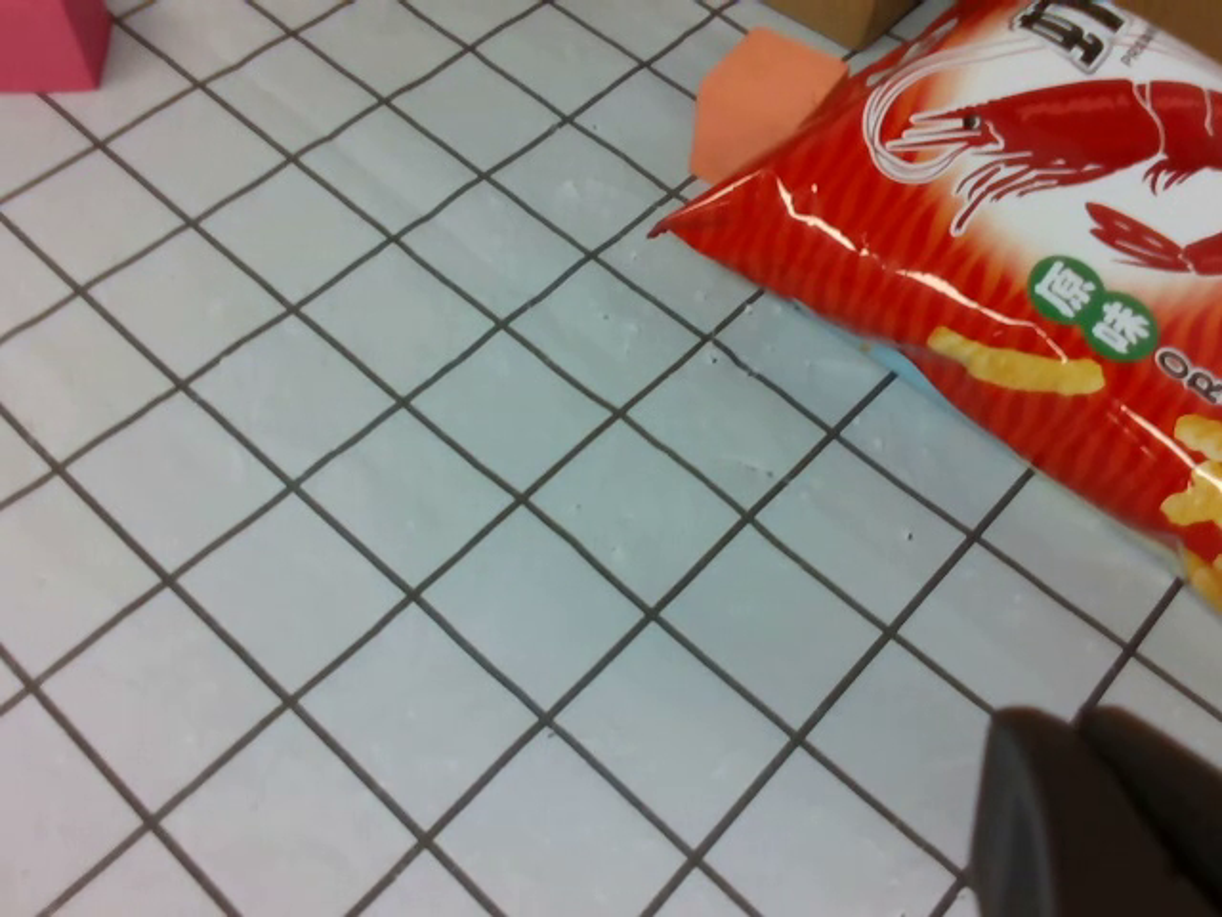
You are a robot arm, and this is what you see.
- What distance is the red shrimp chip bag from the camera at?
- 30.3 cm
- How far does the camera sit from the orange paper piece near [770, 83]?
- 35.7 cm
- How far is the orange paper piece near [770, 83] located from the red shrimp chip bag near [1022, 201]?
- 9.3 cm
